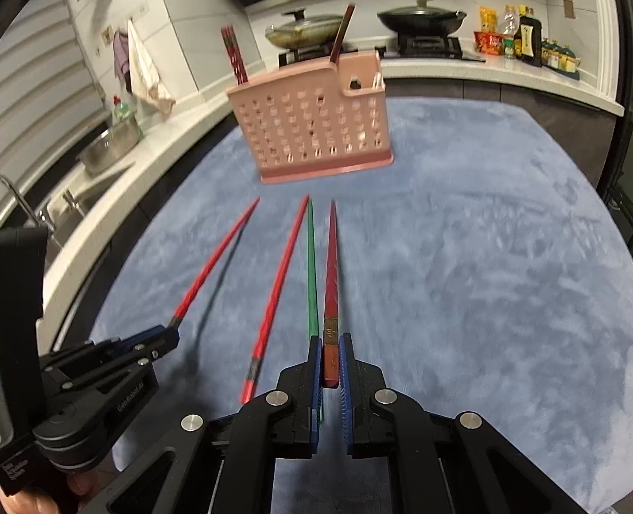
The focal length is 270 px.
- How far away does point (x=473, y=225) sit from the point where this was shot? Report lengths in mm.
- 240 millimetres, roughly.
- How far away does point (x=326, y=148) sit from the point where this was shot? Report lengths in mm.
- 327 millimetres, roughly.
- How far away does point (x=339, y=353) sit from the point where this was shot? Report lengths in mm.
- 116 millimetres, roughly.
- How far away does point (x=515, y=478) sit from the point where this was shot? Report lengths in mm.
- 36 millimetres, roughly.
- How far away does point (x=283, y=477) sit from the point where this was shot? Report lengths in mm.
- 140 millimetres, roughly.
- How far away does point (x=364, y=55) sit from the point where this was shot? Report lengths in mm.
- 276 millimetres, roughly.
